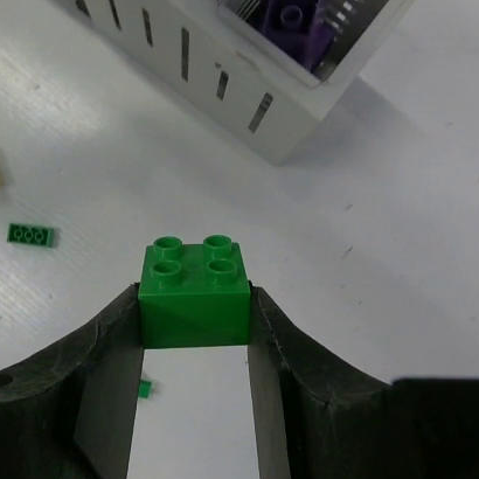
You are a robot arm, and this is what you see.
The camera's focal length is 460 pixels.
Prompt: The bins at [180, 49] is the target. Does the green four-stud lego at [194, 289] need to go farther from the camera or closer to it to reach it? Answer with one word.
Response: farther

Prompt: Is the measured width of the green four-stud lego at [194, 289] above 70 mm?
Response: no

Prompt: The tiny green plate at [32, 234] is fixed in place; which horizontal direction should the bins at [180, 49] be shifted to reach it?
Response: left

